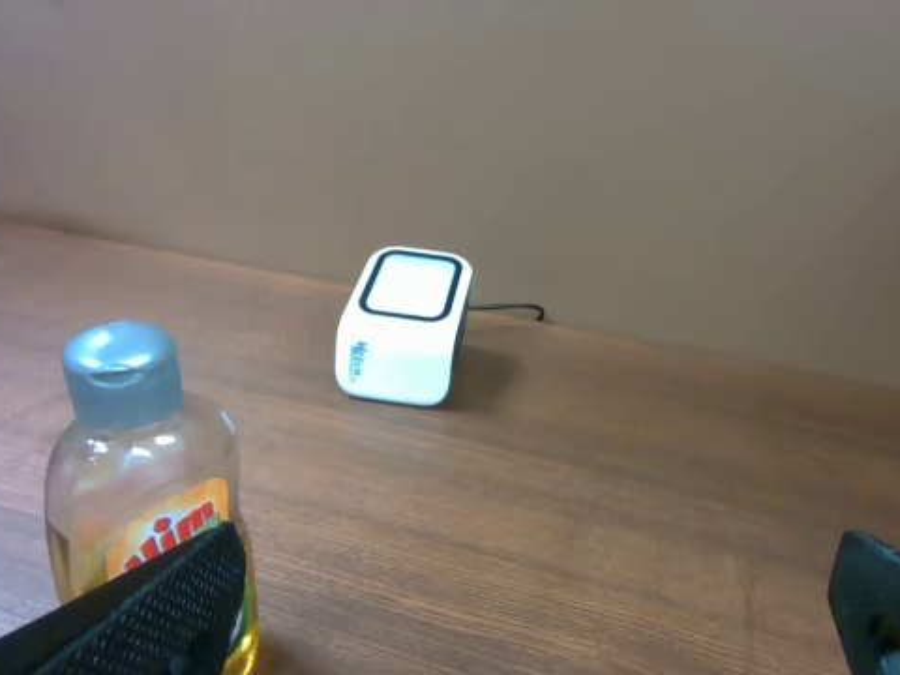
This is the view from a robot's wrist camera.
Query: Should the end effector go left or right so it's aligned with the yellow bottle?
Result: left
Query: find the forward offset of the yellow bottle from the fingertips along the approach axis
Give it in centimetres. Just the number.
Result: 8.9
